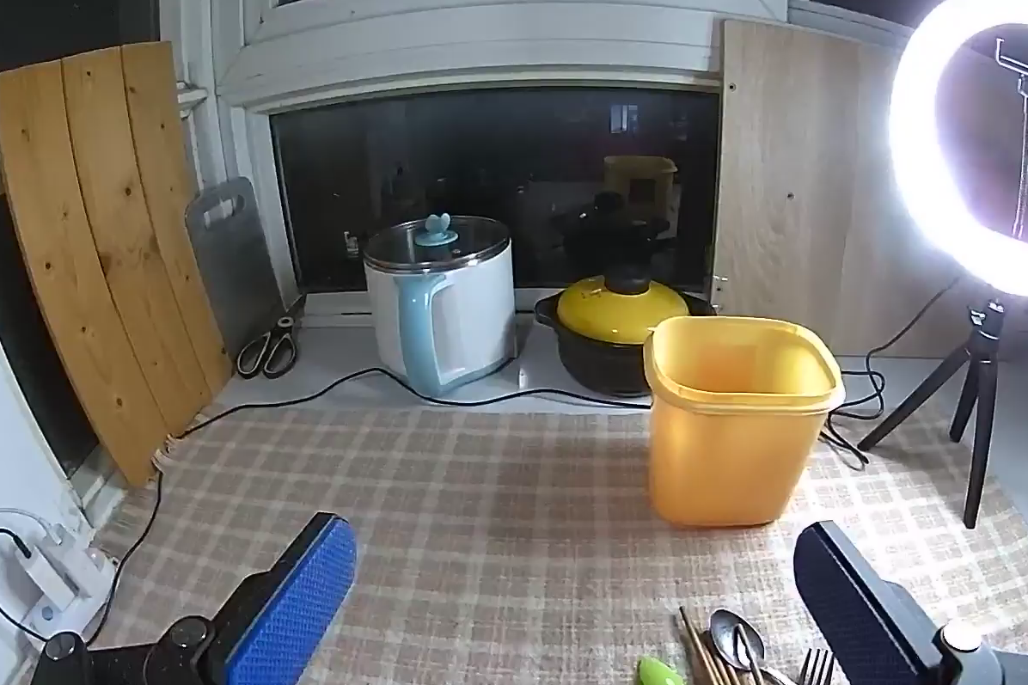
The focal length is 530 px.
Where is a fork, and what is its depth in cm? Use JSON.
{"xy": [814, 680], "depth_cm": 28.8}
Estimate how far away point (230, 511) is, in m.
0.409
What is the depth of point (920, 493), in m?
0.430
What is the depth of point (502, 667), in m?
0.312
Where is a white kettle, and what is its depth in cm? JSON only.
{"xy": [444, 310], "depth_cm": 52.3}
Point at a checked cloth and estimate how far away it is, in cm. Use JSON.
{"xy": [483, 568], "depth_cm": 38.3}
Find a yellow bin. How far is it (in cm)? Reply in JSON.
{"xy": [741, 422], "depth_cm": 34.0}
